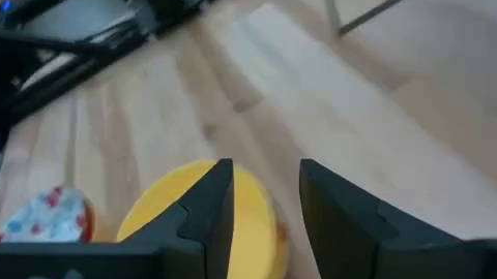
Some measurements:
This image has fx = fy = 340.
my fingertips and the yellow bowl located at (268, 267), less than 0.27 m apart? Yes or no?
yes

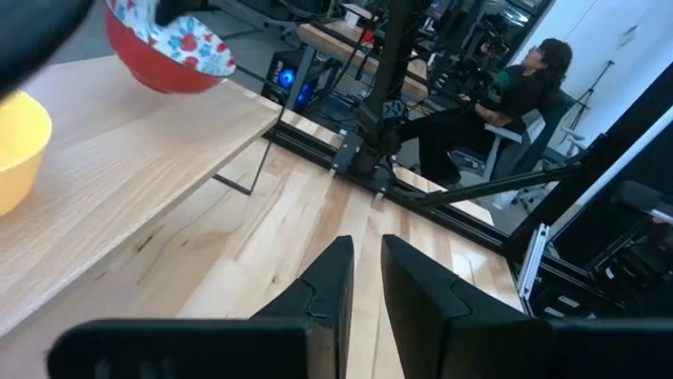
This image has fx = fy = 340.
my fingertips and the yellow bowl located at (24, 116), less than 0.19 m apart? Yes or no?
no

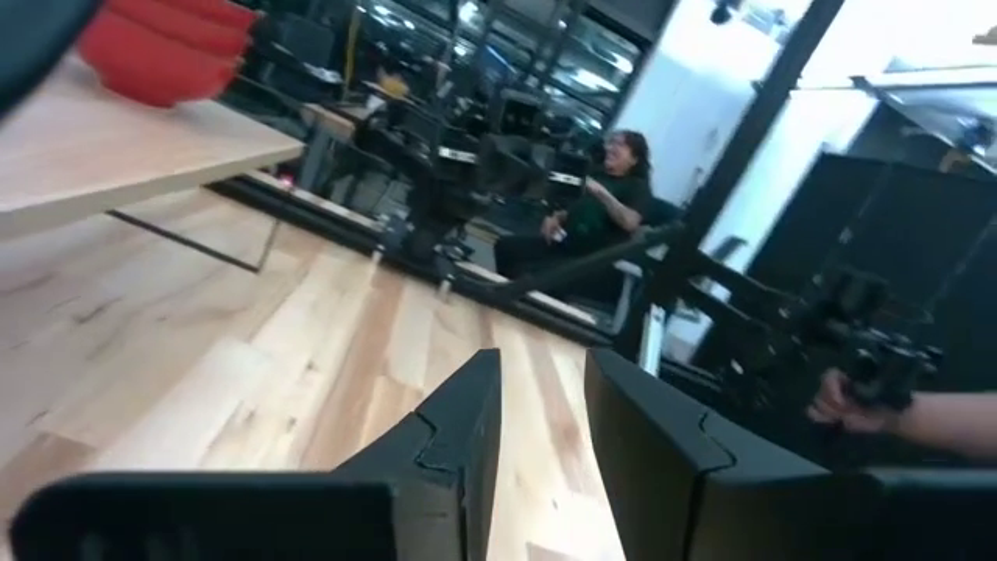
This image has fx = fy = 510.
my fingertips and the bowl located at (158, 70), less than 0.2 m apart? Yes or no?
no

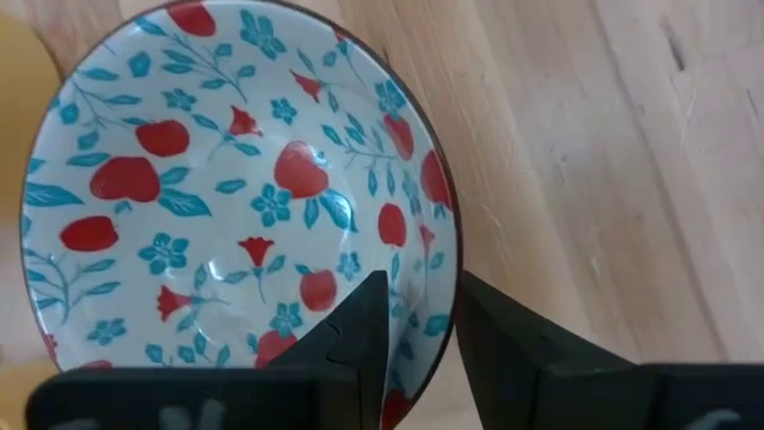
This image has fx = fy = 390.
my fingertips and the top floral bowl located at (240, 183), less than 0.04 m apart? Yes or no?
no

